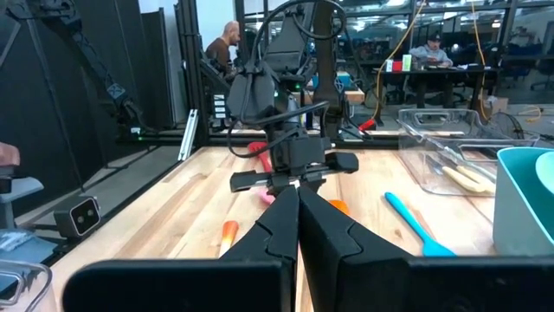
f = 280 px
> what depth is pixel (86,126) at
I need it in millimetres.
2446
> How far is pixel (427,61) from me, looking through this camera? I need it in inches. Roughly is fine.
142
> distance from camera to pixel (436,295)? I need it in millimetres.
35
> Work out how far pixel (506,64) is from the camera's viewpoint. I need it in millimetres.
3628
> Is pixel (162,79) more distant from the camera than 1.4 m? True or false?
True.
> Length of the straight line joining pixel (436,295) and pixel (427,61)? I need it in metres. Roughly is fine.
4.24
